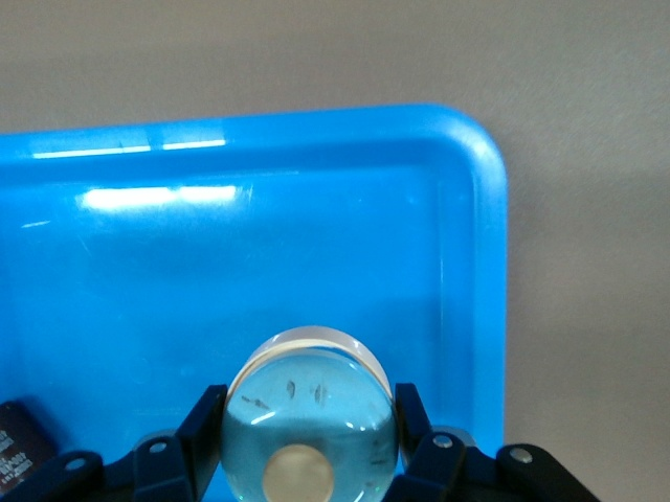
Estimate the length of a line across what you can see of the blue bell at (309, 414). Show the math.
Physical size ≈ 5.4 cm
Opposite edges: (223, 414), (395, 414)
Size in pixels = 395 - 223 = 172 px
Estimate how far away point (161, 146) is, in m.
0.179
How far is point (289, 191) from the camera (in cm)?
20.6
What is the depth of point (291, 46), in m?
0.200
